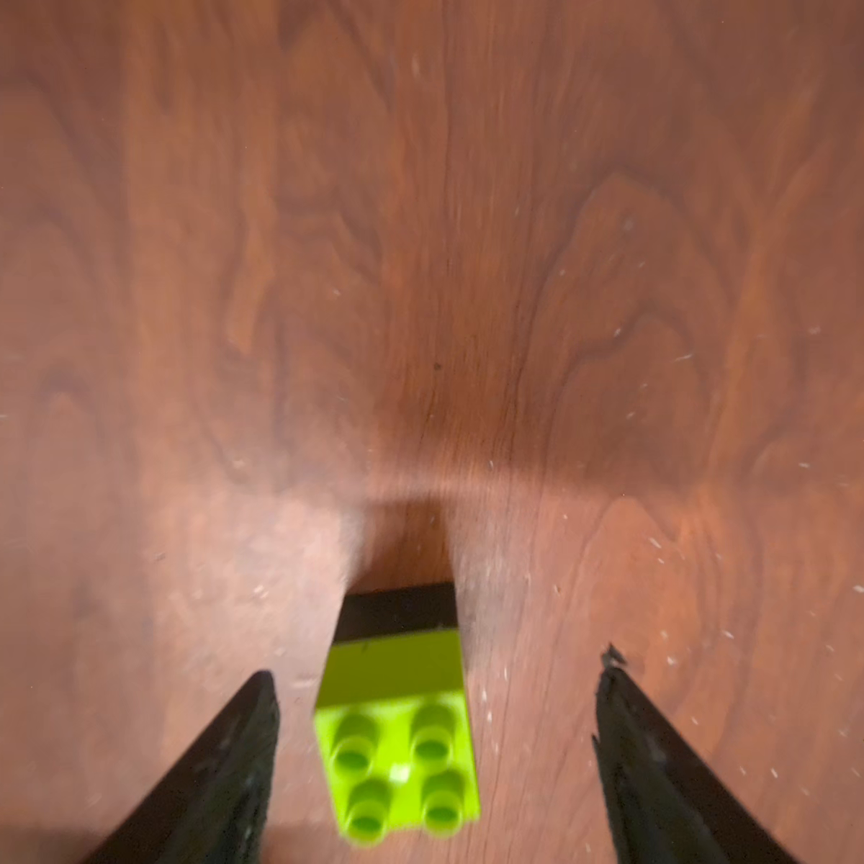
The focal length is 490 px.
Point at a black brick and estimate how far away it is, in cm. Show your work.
Position in the image: (397, 612)
Endpoints: (338, 620), (455, 603)
Size in the image = √((455 - 338)² + (620 - 603)²) = 118 px
Real size ≈ 3.1 cm
Distance = focal length × real size / size in the image = 490 × 3.1 / 118 = 12.9 cm
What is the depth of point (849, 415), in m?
0.125
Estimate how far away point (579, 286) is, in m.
0.115
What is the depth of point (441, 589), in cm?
13.2
